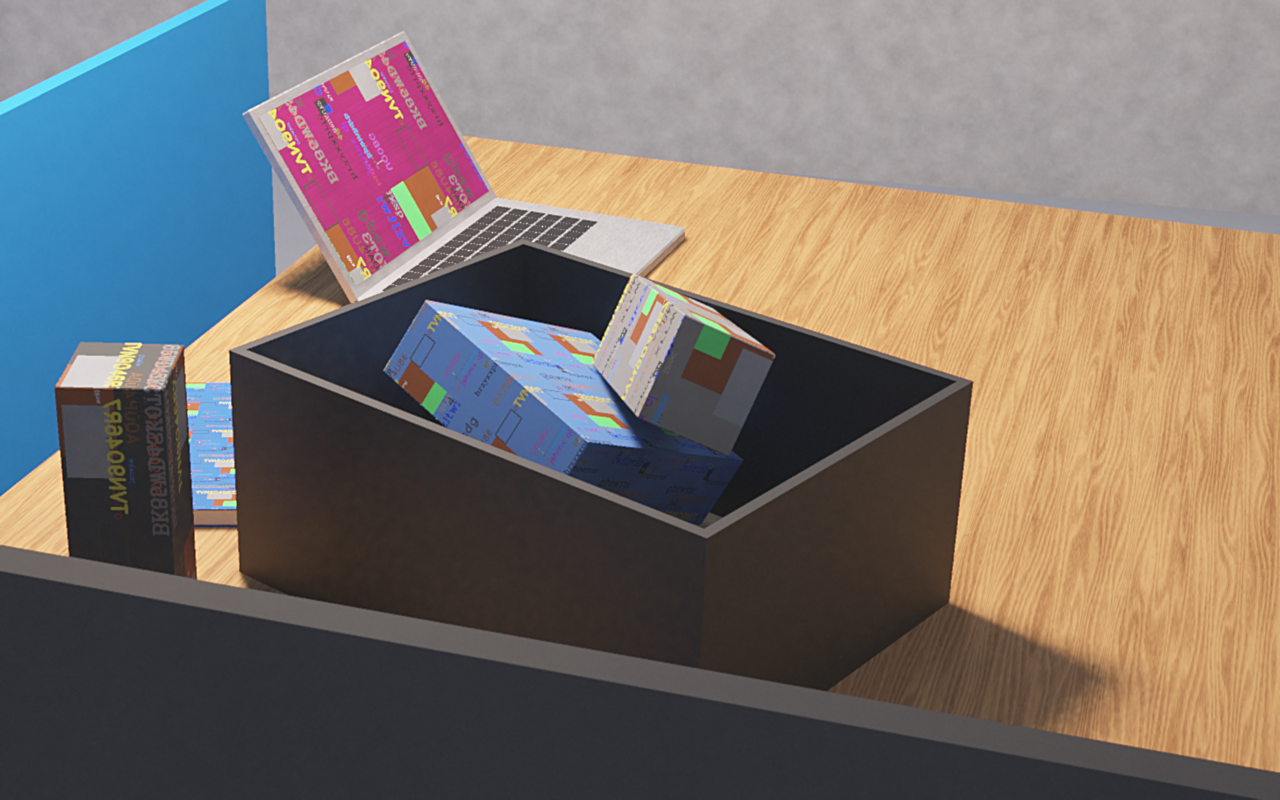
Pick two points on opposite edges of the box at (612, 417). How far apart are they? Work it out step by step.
Physical span ≈ 26.1 cm
Endpoints: (404, 336), (738, 466)
Apparent span = √((738 - 404)² + (466 - 336)²) = 358 px
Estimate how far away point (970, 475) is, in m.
1.680
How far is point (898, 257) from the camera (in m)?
2.127
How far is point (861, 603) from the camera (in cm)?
138.5
